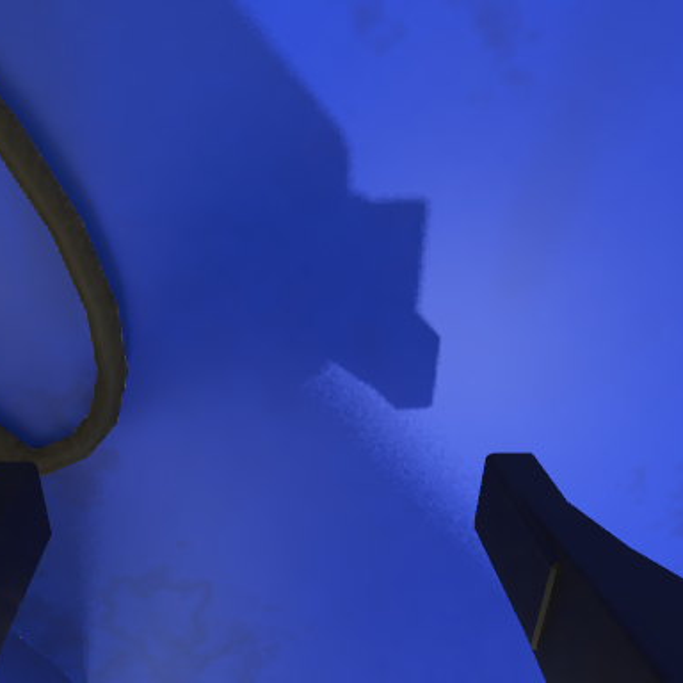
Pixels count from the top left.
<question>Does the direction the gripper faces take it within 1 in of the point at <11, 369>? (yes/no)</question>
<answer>No</answer>
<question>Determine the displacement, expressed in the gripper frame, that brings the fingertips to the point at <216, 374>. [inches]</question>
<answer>Left by 0.4 in; up by 0.4 in; forward by 0.9 in</answer>
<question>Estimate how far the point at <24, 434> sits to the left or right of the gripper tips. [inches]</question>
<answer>Left by 1.9 in</answer>
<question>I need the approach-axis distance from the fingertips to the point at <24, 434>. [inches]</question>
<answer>0.9 in</answer>
